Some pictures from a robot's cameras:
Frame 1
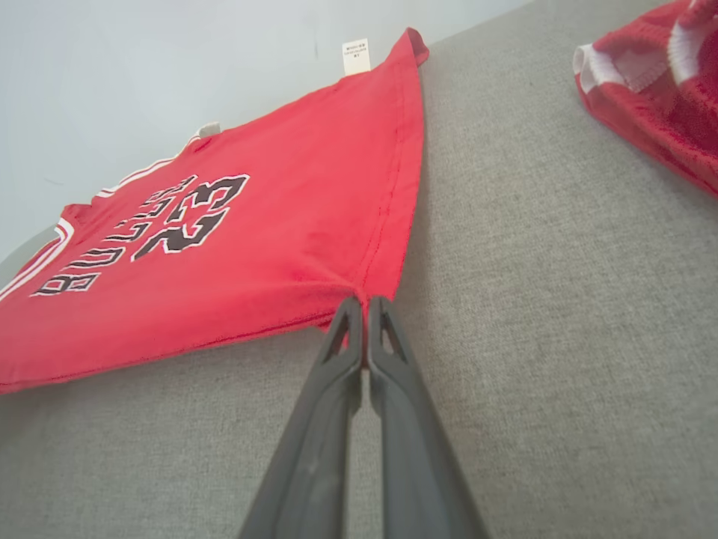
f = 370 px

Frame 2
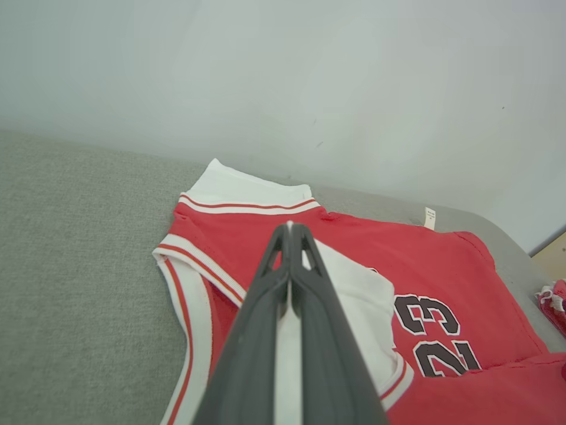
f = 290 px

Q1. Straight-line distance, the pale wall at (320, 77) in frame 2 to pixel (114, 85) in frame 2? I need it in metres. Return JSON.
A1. {"answer_m": 0.294}

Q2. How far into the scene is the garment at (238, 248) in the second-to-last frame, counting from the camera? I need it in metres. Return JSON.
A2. {"answer_m": 0.201}

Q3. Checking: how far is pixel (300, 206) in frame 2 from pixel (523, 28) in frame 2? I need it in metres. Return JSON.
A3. {"answer_m": 0.520}

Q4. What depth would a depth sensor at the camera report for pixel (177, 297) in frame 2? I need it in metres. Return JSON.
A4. {"answer_m": 0.193}

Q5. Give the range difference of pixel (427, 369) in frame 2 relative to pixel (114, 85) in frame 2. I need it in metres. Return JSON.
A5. {"answer_m": -0.139}

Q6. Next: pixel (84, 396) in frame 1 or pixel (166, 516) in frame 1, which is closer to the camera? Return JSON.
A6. {"answer": "pixel (166, 516) in frame 1"}

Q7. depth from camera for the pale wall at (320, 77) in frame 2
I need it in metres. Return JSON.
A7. {"answer_m": 0.441}

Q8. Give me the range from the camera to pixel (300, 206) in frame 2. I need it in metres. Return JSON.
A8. {"answer_m": 0.333}

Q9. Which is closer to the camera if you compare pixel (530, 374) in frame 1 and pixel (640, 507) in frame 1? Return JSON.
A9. {"answer": "pixel (640, 507) in frame 1"}

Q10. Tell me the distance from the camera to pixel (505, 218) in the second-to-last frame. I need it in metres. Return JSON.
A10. {"answer_m": 0.165}

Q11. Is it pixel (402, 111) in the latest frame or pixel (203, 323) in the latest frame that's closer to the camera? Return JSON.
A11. {"answer": "pixel (203, 323) in the latest frame"}

